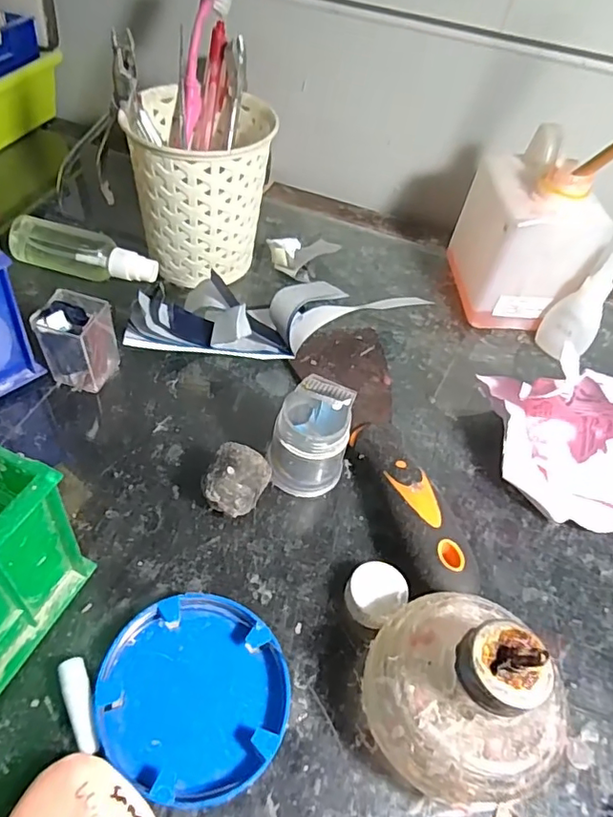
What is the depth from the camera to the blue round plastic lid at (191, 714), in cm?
23.7
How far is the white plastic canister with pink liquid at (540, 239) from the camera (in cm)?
39.7
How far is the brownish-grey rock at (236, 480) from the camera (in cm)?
29.3
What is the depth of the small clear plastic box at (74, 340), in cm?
33.5
